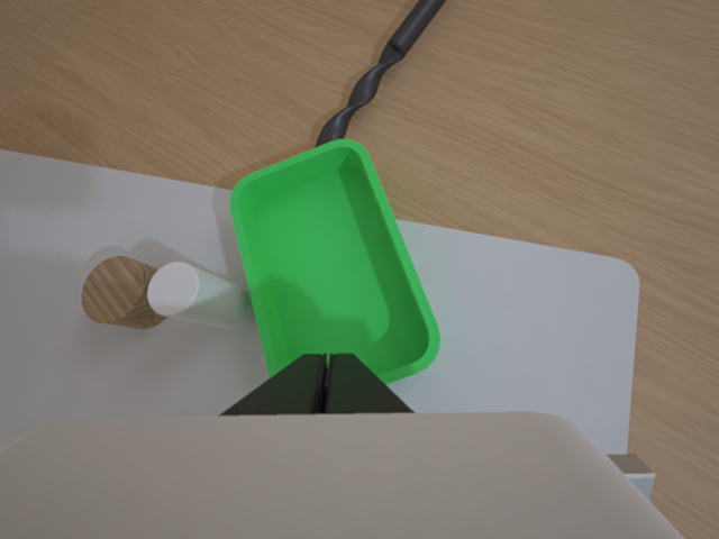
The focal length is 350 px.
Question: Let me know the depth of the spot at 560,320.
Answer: 14.6 centimeters

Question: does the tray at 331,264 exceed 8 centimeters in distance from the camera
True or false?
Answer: true

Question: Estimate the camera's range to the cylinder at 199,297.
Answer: 12.7 centimeters

